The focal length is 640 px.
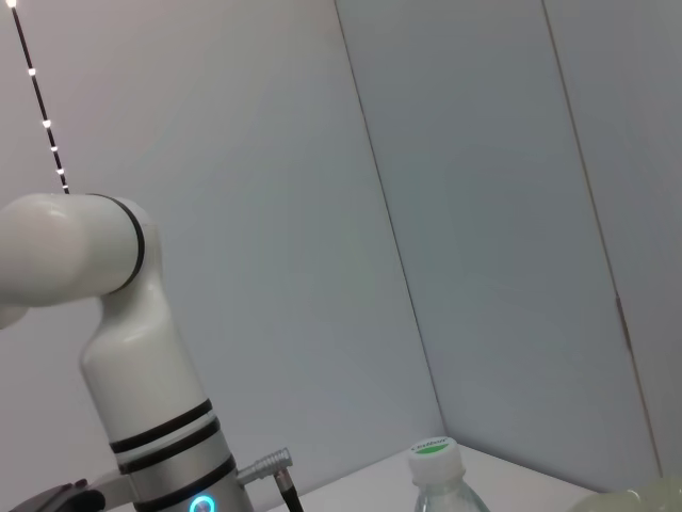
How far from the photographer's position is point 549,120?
58.3cm

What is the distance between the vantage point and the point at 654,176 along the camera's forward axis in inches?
19.62

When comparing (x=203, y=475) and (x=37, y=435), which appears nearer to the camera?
(x=203, y=475)

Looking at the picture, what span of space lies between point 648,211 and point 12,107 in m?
0.680

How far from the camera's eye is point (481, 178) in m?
0.697

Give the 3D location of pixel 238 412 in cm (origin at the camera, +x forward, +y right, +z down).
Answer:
(83.0, -14.1, 19.9)

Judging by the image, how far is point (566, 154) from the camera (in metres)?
0.574

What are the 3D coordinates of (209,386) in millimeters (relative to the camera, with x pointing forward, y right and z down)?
(821, -176, 164)

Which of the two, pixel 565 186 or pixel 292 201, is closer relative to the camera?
pixel 565 186

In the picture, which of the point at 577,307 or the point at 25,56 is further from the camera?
the point at 25,56

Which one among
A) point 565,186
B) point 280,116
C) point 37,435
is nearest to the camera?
point 565,186

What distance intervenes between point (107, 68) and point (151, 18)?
0.283 ft

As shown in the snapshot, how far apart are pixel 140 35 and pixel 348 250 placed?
379 mm

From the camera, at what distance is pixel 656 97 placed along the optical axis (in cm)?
47.8

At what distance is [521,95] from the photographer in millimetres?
607

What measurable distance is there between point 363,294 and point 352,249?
0.217ft

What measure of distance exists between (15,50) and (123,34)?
0.123 m

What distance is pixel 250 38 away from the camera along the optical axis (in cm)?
85.4

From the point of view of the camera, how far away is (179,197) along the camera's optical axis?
0.812 metres

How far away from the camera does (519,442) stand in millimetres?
764

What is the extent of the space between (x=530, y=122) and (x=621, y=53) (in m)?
0.119

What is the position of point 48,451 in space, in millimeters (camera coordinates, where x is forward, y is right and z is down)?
(745, -343, 222)

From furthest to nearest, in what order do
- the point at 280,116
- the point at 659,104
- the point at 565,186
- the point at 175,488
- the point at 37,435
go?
the point at 280,116 > the point at 37,435 > the point at 565,186 > the point at 659,104 > the point at 175,488
